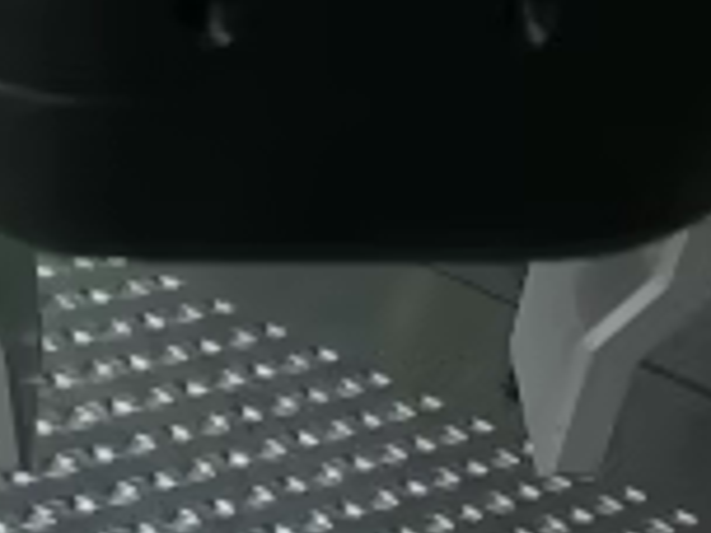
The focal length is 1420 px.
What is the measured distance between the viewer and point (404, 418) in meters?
0.484

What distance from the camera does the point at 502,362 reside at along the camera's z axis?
20.54 inches

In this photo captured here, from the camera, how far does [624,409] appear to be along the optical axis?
534mm

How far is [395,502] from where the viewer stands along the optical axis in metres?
0.455

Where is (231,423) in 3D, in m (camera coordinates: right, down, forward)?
(-0.039, 0.049, 0.445)

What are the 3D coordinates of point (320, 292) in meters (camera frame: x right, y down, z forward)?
(-0.012, 0.009, 0.504)

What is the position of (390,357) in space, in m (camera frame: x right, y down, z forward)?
(0.012, 0.032, 0.497)

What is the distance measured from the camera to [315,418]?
1.515 ft

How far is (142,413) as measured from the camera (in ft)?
1.414

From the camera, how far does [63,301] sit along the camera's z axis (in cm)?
44.8

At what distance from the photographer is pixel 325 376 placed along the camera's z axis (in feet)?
1.566

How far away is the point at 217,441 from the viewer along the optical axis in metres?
0.437
